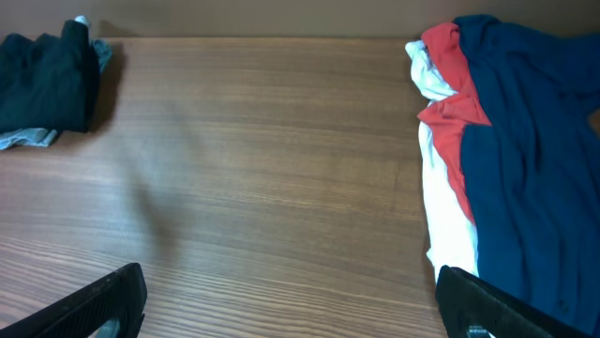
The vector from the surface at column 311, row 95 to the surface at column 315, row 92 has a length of 1.0 cm.
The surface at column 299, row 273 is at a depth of 45.5 cm.
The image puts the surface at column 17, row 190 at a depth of 58.4 cm.
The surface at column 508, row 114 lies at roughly 48.8 cm from the camera.
